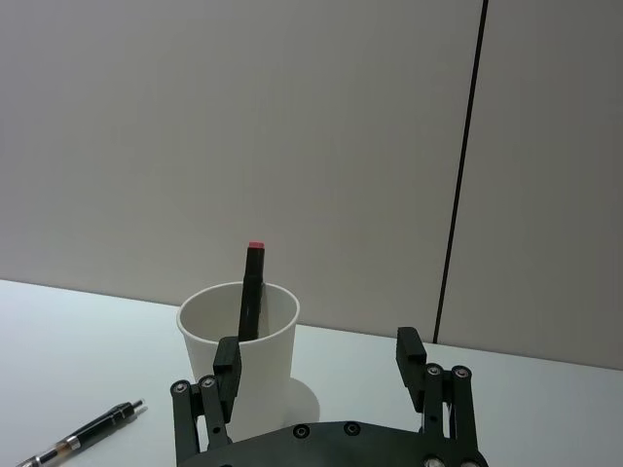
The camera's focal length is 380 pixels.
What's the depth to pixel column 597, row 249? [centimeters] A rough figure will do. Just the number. 36
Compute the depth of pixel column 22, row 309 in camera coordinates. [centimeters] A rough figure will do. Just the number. 48
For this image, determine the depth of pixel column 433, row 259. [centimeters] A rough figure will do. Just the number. 40
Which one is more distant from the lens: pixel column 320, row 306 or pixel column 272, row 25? pixel column 320, row 306
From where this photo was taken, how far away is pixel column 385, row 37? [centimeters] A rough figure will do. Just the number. 34
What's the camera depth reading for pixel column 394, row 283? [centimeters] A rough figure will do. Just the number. 42
